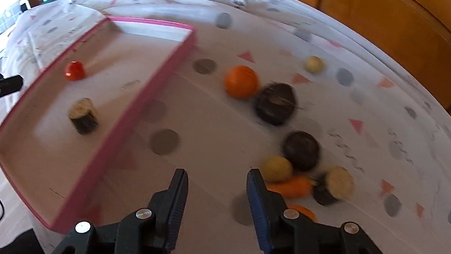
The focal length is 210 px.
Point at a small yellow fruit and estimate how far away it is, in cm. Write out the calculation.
Location: (276, 169)
Endpoints: (275, 155), (276, 182)
Apparent size = sqrt((276 - 275)**2 + (182 - 155)**2) = 27 px
Physical size ~ 2.4 cm
Distance = focal length * physical size / apparent size = 210 * 2.4 / 27 = 18.7 cm
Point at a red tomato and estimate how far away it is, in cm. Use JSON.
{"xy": [74, 71], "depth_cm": 23.5}
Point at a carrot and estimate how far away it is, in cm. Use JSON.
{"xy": [300, 186], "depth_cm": 16.9}
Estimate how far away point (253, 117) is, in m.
0.230
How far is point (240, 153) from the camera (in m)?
0.204
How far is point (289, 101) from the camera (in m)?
0.215
